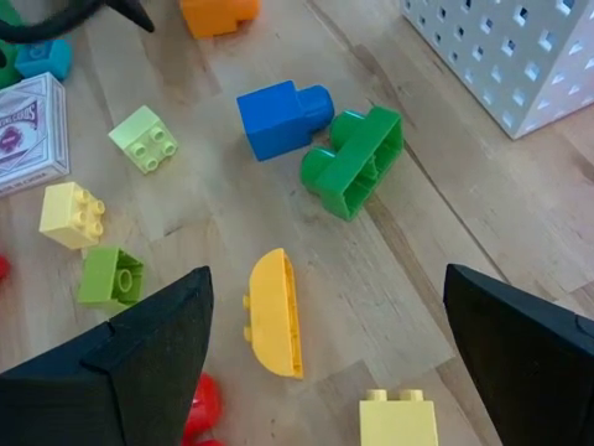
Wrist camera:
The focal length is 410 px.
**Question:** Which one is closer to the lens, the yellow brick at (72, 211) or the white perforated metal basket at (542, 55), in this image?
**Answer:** The white perforated metal basket.

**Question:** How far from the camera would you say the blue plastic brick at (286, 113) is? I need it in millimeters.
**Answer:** Approx. 250 millimeters.

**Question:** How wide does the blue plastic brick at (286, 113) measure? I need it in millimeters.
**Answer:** Approx. 57 millimeters.

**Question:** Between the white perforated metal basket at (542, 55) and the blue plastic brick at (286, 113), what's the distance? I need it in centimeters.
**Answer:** Approx. 14.0 centimeters.

